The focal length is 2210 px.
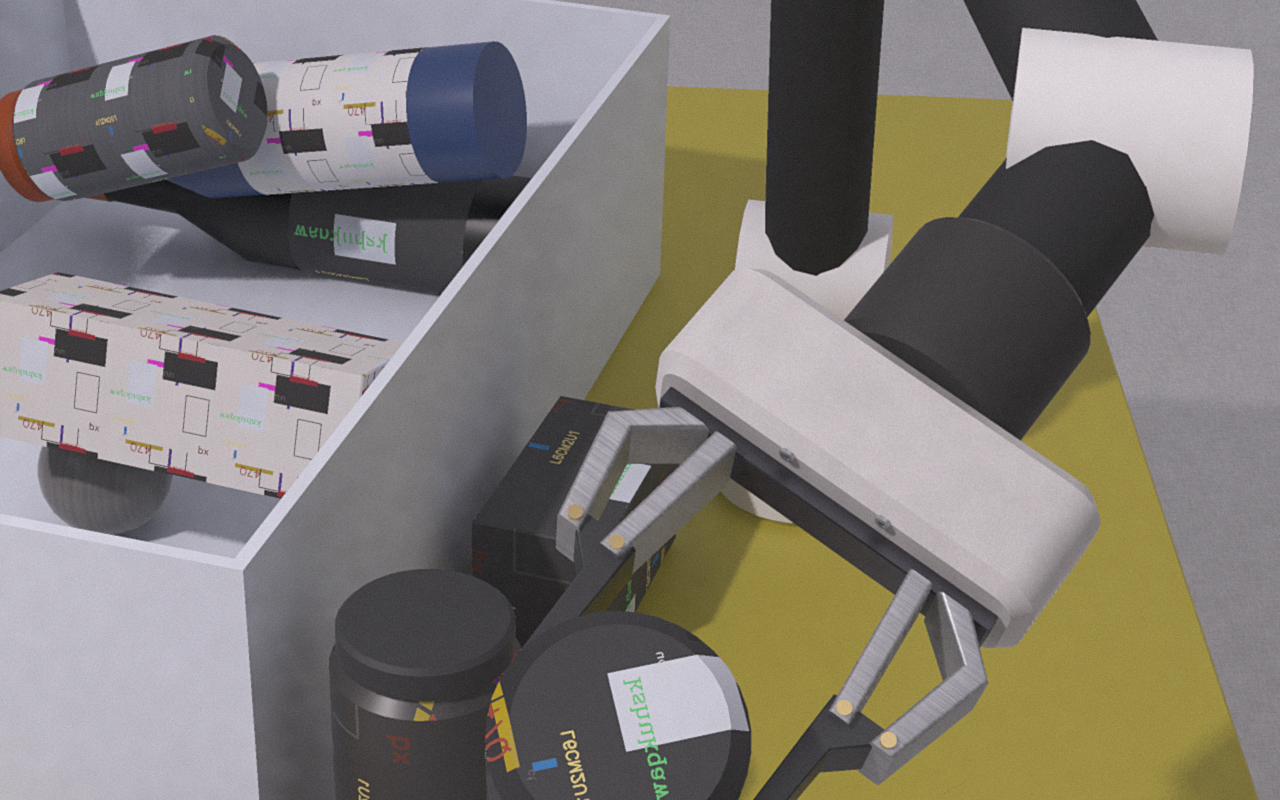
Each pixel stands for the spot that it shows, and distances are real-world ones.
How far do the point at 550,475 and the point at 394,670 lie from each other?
24.9 cm

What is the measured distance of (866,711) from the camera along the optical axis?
3.311 ft

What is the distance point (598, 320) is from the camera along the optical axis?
48.99 inches

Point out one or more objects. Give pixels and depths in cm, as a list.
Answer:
- jar [417, 685]: 80.1 cm

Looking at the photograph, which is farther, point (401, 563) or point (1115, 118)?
point (401, 563)

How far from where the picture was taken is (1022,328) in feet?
2.140

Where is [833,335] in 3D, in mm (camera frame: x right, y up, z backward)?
(57, 19, -654)

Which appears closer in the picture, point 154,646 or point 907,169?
point 154,646

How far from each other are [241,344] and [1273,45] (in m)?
2.919

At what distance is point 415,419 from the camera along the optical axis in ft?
3.132

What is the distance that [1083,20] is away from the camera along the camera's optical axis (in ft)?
2.339

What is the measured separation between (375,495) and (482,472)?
0.500ft

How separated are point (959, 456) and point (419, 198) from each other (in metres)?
0.709

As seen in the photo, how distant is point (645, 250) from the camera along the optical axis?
52.35 inches

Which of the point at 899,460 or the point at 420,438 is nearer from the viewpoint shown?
the point at 899,460

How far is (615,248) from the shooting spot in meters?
1.256

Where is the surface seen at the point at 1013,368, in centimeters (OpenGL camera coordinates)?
(11.0, 0.9, -65.0)

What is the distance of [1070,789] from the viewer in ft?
3.170
